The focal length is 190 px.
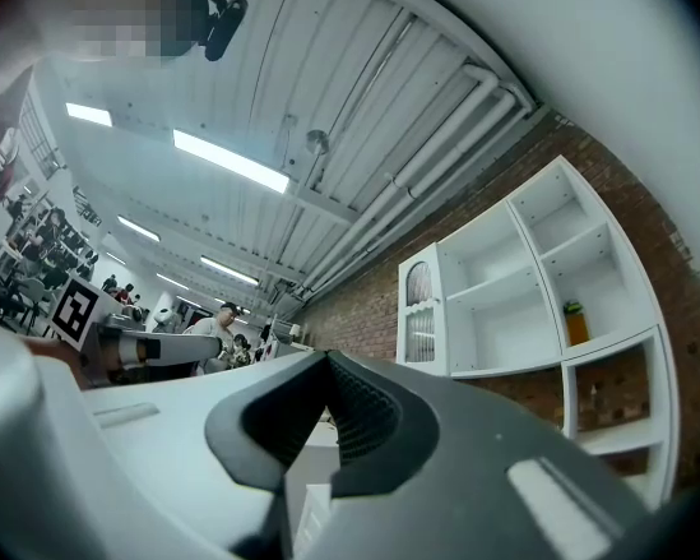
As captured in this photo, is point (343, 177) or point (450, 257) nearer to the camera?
point (450, 257)

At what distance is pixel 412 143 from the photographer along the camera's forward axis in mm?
1367

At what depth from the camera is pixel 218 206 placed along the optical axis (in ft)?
7.285

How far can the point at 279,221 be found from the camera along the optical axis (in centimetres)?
241.2

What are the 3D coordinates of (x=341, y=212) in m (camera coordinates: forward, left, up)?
(1.996, 0.090, 0.730)

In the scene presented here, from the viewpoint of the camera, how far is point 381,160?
154.3 cm

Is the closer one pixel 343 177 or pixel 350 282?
pixel 343 177

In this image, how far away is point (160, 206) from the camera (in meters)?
2.261

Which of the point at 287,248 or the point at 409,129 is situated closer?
the point at 409,129

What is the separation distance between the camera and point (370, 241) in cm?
201.6

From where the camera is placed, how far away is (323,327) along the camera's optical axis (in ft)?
9.311

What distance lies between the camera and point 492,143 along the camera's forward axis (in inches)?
36.52

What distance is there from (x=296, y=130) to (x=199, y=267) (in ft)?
14.612

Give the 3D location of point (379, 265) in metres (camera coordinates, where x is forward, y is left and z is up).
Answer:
(2.092, -0.321, 0.151)

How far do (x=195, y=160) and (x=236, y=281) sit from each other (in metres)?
3.365

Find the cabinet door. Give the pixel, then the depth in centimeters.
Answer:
[420,314], 94.7 centimeters

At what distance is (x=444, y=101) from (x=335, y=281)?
256.6 cm

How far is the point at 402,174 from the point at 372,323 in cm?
130.6
